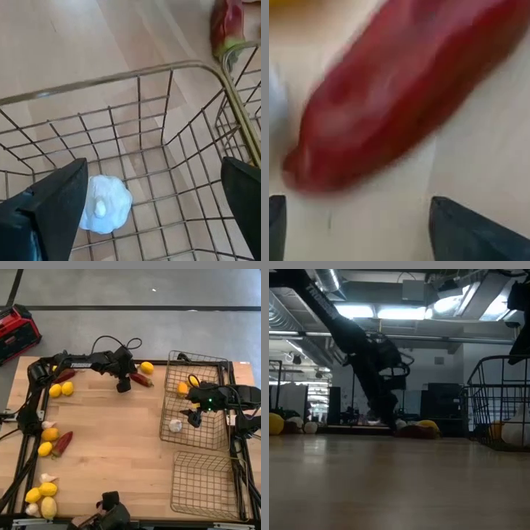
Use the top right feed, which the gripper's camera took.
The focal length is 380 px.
Looking through the camera, the surface at (269, 18) is about 142 mm away.
Looking through the camera, the dark red chili pepper at pixel (429, 54) is about 109 mm away.
Looking through the camera, the surface at (384, 109) is about 109 mm away.
Looking through the camera, the surface at (328, 121) is about 110 mm away.
Looking through the camera, the surface at (332, 104) is about 111 mm away.
Looking through the camera, the surface at (296, 212) is about 128 mm away.
Measured from the camera, the surface at (500, 1) is 111 mm away.
